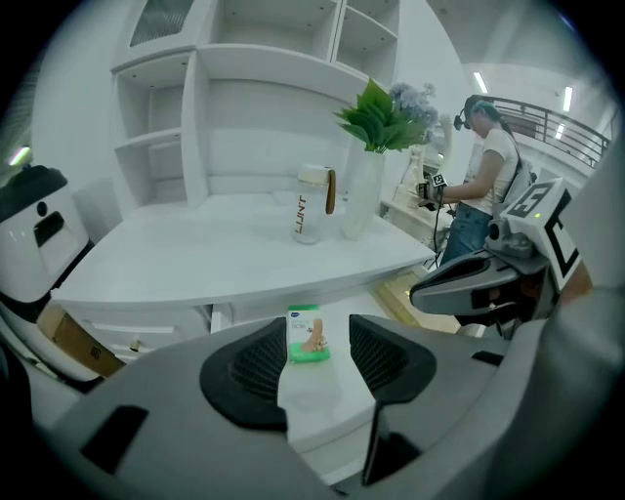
i need the depth for the point at (319, 241) Answer: 34 centimeters
Is the point at (228, 228) at a shallower depth than the packet at (308, 335)? True or false? Answer: False
Give the depth of the point at (277, 217) relative to the camera. Answer: 43 centimeters
Not the pixel distance, the real one: how far is the packet at (308, 335) from the point at (228, 237)? Answer: 26 centimeters
is the point at (214, 221) nearer to camera compared to the point at (228, 237)
True or false? Answer: False
Check which of the point at (401, 167) and the point at (259, 230) is farther from the camera. Answer: The point at (401, 167)
